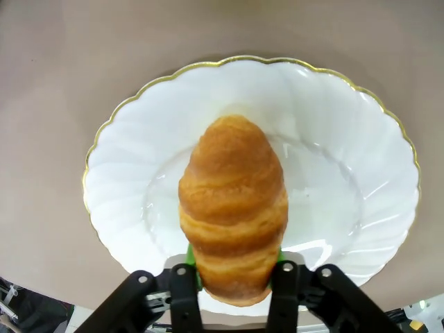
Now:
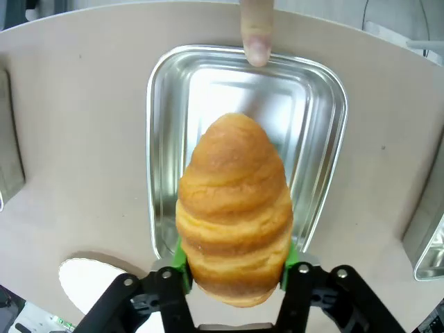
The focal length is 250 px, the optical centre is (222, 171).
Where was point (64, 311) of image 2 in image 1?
hidden
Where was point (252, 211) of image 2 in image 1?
moved
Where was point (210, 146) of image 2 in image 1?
moved
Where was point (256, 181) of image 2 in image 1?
moved
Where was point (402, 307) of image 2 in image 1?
out of view
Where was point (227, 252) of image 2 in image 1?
moved
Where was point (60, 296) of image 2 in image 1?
[110, 274]
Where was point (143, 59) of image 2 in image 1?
out of view
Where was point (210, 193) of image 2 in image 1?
moved
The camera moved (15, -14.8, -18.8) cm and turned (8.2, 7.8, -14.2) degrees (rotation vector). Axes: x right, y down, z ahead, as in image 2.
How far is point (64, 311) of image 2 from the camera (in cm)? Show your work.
Match in image 1: hidden, so can't triangulate
Depth ≈ 41.5 cm
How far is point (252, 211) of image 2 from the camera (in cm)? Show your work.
Match in image 1: it moved, so can't triangulate
Depth ≈ 9.6 cm
